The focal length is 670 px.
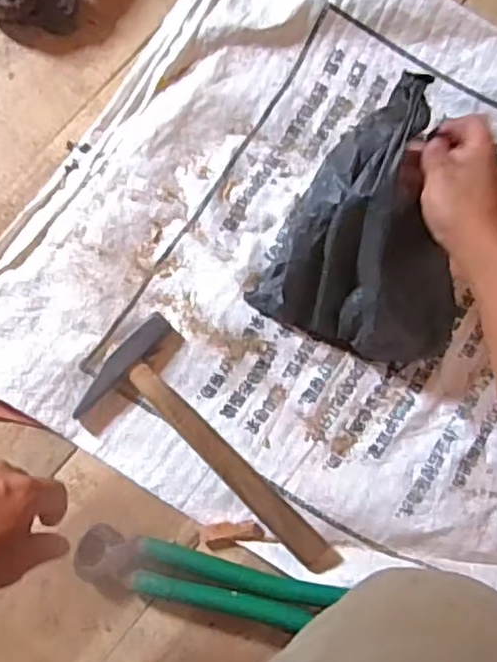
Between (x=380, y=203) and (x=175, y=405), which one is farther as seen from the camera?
(x=175, y=405)

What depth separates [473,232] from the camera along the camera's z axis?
468 millimetres

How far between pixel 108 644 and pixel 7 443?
0.196m

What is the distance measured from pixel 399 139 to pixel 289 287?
152mm

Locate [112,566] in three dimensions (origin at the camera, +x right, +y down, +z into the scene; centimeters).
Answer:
(-11.8, 20.3, 57.3)

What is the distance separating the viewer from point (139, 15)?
67.5cm

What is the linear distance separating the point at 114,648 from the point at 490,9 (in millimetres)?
730

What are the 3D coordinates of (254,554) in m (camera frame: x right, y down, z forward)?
(0.005, 0.199, 0.594)

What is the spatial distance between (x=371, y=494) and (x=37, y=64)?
522 mm

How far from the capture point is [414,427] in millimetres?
626

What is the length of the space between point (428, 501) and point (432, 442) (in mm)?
53

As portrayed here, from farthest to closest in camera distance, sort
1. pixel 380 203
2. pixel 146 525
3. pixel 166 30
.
pixel 166 30
pixel 146 525
pixel 380 203

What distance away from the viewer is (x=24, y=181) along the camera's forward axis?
639 millimetres

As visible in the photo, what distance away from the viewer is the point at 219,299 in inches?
24.69

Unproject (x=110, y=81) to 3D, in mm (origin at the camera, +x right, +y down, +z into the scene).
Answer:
(-136, -245, 661)

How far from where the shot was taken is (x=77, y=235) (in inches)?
24.24

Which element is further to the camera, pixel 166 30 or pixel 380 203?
pixel 166 30

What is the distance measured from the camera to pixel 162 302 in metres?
0.630

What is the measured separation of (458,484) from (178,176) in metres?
0.388

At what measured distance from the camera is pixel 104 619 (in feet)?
1.894

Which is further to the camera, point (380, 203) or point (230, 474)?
point (230, 474)

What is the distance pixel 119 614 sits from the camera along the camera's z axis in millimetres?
578

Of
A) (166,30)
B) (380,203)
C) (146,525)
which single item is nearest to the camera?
(380,203)
